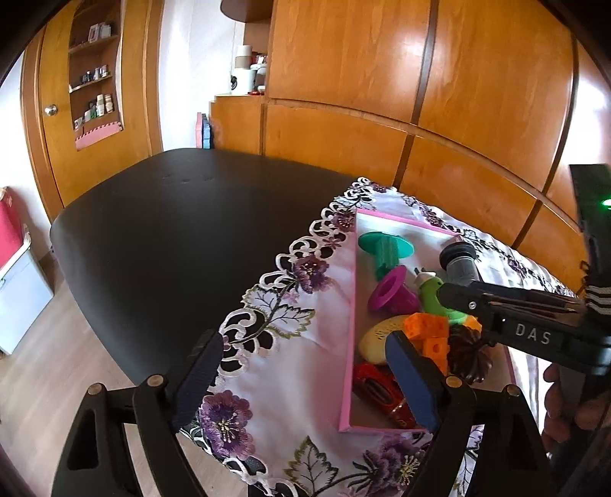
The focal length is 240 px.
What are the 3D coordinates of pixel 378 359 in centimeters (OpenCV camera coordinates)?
(6.2, 7.7, 17.8)

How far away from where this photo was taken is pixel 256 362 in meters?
0.190

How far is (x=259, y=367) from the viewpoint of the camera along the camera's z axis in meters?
0.186

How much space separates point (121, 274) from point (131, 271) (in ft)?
0.055

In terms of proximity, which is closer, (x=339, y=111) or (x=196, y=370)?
(x=196, y=370)

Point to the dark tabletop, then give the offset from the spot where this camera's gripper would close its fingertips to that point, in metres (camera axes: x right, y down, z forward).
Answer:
[183,245], offset (-0.167, -0.066, 0.168)

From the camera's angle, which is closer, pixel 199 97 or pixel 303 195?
pixel 303 195

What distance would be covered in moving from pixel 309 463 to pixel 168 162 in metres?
0.733

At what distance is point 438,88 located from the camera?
12.86 inches

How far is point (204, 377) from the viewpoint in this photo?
0.083 metres

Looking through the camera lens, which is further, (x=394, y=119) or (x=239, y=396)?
(x=394, y=119)

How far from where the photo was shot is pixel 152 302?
225 mm

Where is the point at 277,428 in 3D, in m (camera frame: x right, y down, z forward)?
(-0.020, 0.124, 0.150)

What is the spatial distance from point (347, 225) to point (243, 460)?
1.080 feet

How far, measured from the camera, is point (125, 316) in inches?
8.23

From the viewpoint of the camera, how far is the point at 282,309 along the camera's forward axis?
0.774ft

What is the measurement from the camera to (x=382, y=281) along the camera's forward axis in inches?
9.53

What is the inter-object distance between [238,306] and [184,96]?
1583mm
